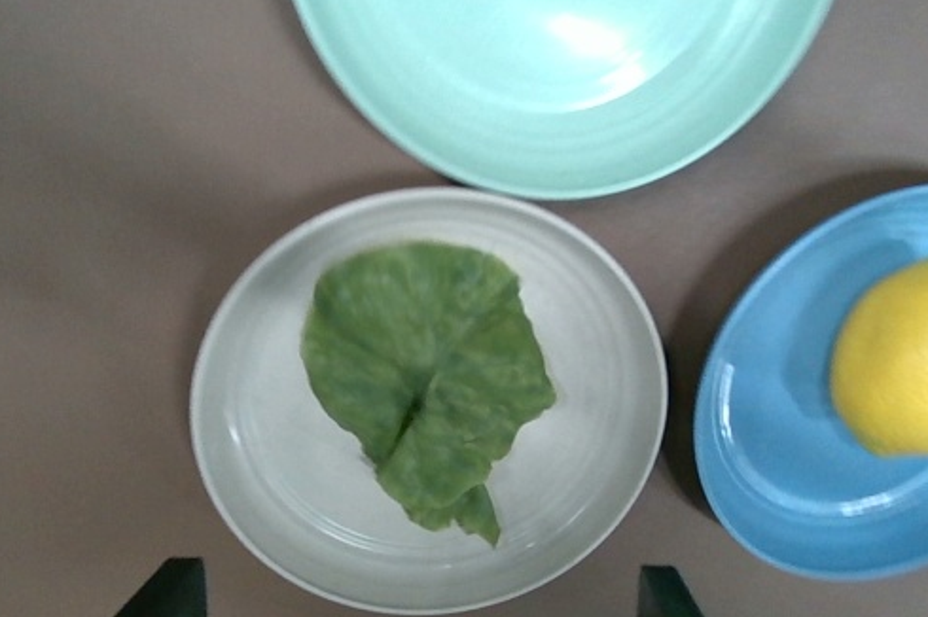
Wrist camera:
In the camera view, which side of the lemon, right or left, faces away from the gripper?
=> Right.
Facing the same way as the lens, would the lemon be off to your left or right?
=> Right.
